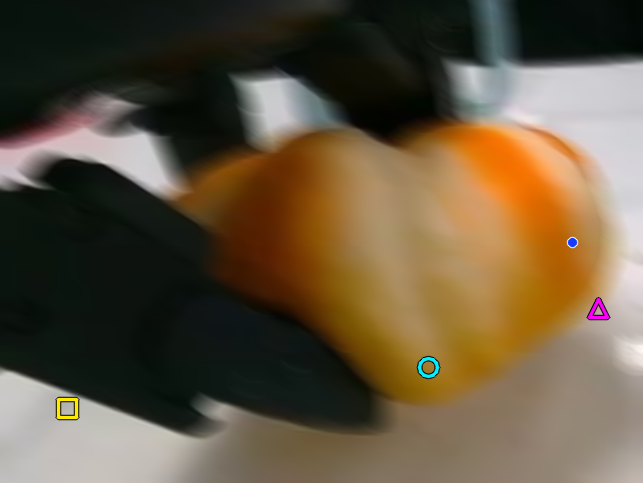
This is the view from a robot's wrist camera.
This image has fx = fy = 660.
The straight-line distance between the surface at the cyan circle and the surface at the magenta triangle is 9.9 cm.
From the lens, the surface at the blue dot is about 13.4 cm away.
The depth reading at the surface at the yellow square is 21.5 cm.
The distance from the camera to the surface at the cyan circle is 12.0 cm.
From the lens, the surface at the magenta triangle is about 19.6 cm away.
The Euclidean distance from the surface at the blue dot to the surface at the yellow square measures 16.3 cm.
